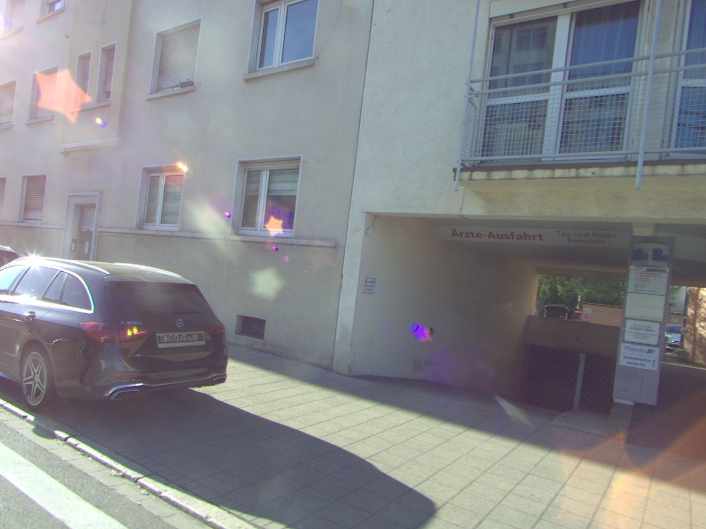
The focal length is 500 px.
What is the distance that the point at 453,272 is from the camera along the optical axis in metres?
11.3

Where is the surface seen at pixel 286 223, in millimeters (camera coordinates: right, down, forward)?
(-1481, -879, 11089)

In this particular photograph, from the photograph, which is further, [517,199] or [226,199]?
[226,199]

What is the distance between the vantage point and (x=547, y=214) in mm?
6702

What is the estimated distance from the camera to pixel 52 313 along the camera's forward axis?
4733mm

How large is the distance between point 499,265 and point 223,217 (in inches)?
306

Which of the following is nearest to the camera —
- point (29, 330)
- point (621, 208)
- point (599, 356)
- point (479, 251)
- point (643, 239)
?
point (29, 330)

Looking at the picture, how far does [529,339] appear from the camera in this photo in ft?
55.6

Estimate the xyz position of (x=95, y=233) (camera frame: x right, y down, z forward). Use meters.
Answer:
(-6.60, -0.77, 12.46)

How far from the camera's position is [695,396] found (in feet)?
28.8

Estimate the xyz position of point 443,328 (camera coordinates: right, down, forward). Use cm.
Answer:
(198, 139, 1110)

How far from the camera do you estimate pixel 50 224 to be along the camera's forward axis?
13.9m

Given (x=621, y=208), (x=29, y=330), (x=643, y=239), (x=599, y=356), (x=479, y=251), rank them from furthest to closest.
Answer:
(x=599, y=356) > (x=479, y=251) > (x=643, y=239) > (x=621, y=208) > (x=29, y=330)

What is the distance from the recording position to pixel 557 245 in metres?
9.53

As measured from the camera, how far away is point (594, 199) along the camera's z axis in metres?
6.48

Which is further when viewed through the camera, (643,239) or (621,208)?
(643,239)

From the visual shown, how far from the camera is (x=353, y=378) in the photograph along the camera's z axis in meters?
7.86

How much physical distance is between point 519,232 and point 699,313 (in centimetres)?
1119

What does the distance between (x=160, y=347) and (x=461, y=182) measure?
14.3 ft

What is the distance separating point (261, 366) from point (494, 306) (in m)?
8.09

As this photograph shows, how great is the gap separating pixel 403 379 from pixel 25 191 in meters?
13.5

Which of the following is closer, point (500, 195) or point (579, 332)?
point (500, 195)

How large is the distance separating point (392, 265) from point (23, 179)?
42.7ft
